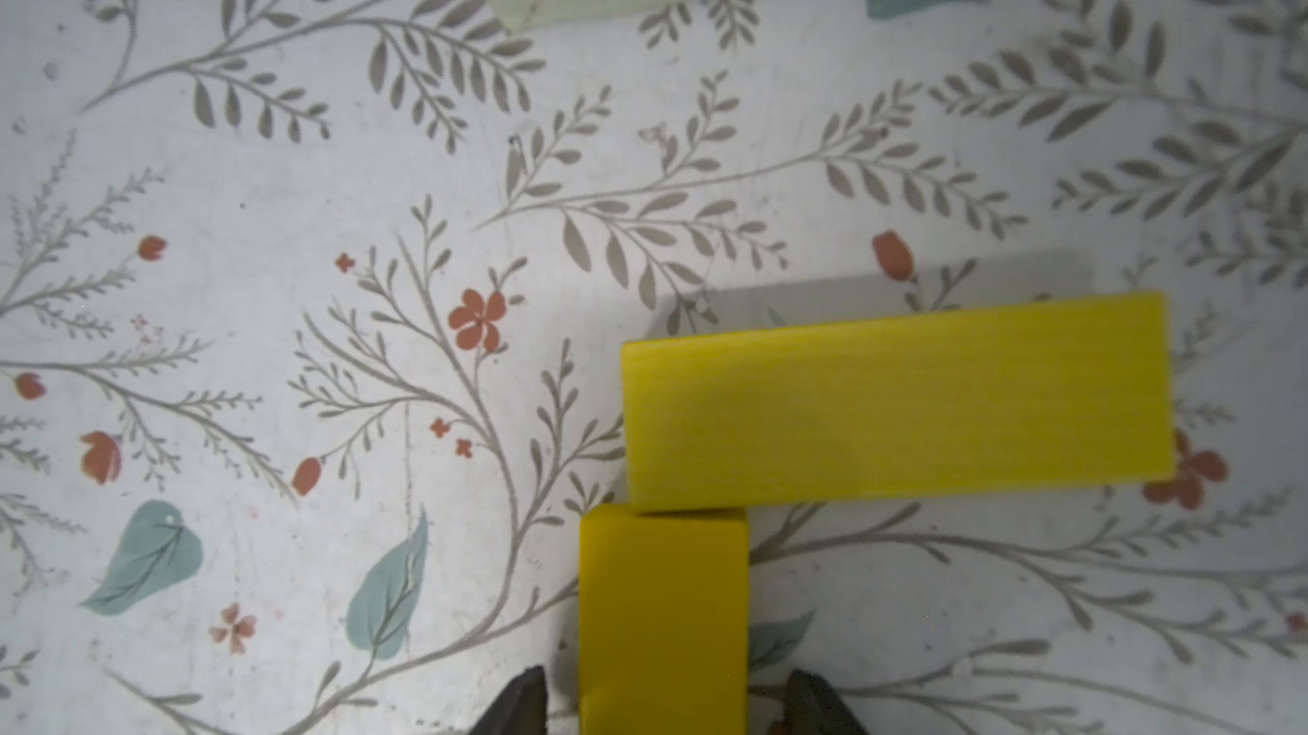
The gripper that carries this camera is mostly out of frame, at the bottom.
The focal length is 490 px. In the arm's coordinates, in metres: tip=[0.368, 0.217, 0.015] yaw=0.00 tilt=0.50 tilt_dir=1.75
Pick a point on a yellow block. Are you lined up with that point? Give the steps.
Yellow block: pixel (663, 601)
Where the gripper would land: (675, 702)
Error right in the picture ≈ -0.001 m
Error up in the picture ≈ 0.021 m
Picture right, in the arm's axes = (cos(yaw), sin(yaw)) = (cos(0.00), sin(0.00)) = (1.000, 0.000)
Picture up, in the arm's axes = (-sin(yaw), cos(yaw)) = (0.000, 1.000)
Move = error right × picture right + error up × picture up = -0.001 × (1.000, 0.000) + 0.021 × (0.000, 1.000) = (-0.001, 0.021) m
New position = tip + move = (0.368, 0.217) + (-0.001, 0.021) = (0.367, 0.238) m
Length of the move = √((-0.001)² + 0.021²) = 0.021 m
Lined up (within 0.02 m)? 0.021 ≥ 0.02, so no
